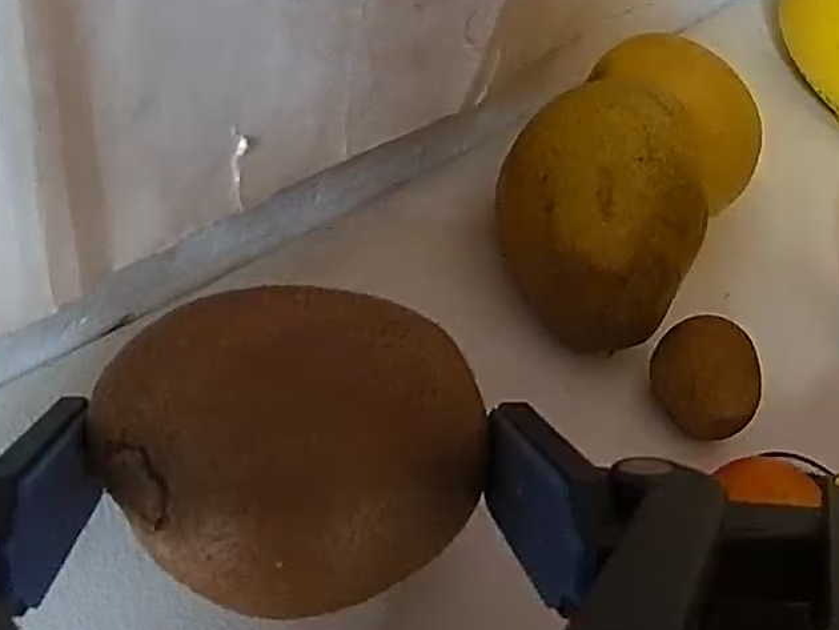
Determine whether the large brown kiwi located at x=293, y=448 or the round tan fruit located at x=603, y=213 is closer to the camera. Tell me briefly. The nearer one is the large brown kiwi.
How wide should I open the fingers to get around the large brown kiwi located at x=293, y=448? Tell me briefly. 2.1 inches or so.
